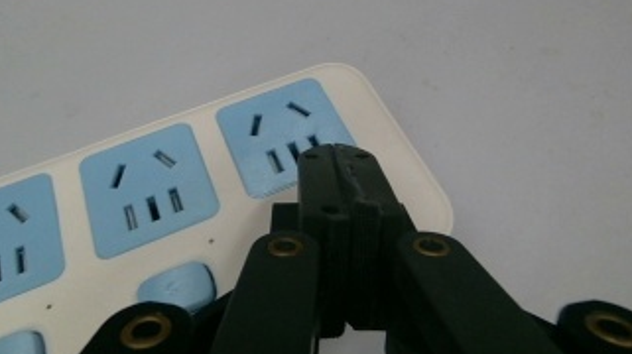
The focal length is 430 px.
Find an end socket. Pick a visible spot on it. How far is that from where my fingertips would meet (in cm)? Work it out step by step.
Where the fingertips would meet: pixel (341, 186), depth ~ 11.2 cm
End socket: pixel (280, 136), depth ~ 12.8 cm
Ahead = object depth - fingertip depth = 12.8 - 11.2 = 1.6 cm
Right of the fingertips ~ -1.7 cm
Down from the fingertips ~ -1.5 cm
Total distance = sqrt(ahead**2 + right**2 + down**2) = sqrt(1.6**2 + (-1.7)**2 + (-1.5)**2) = 2.8 cm
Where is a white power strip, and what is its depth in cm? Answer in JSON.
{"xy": [398, 166], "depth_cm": 12.4}
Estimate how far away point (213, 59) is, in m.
0.178
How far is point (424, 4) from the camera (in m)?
0.187
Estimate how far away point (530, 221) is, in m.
0.136
